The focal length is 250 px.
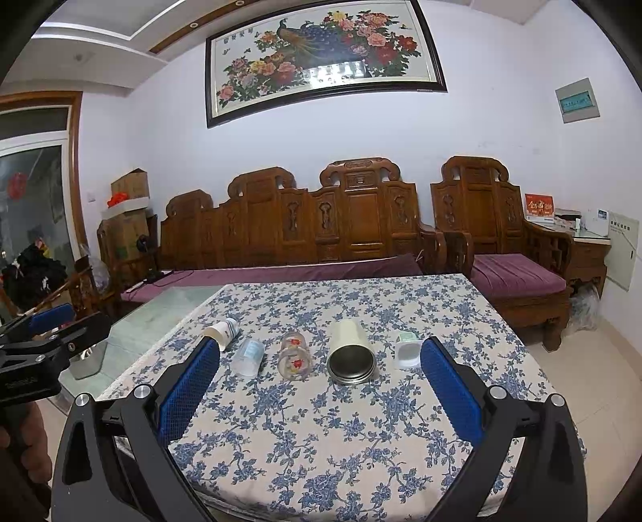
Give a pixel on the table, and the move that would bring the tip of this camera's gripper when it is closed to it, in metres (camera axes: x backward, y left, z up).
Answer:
(169, 309), offset (-0.716, 0.602, -0.119)

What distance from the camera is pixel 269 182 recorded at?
1.62m

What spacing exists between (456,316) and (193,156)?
2095mm

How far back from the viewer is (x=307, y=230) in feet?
5.26

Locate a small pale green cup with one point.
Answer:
[408,353]

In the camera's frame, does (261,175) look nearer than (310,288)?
No

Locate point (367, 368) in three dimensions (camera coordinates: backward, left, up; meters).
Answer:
(-0.424, -0.087, -0.180)

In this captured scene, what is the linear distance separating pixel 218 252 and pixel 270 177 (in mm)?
688

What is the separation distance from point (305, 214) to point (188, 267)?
42.94 inches

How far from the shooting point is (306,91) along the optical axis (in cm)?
138.5

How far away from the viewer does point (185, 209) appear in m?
1.80

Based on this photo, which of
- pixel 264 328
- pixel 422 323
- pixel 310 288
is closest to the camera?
pixel 422 323

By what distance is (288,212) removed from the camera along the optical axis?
5.326ft

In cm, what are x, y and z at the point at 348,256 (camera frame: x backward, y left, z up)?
(-155.3, -17.7, 8.8)

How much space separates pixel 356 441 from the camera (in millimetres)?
303

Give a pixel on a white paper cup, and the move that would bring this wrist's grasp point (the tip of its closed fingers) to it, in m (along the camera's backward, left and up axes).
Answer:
[221,332], offset (-0.425, 0.241, -0.114)

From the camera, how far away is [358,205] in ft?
4.98

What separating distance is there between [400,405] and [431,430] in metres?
0.08

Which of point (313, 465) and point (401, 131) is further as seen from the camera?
point (401, 131)

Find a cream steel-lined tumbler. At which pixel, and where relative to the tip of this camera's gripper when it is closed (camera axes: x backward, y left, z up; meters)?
[351, 353], offset (-0.292, -0.056, -0.112)

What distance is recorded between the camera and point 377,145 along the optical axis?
56.30 inches

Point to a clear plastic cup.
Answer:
(250, 356)
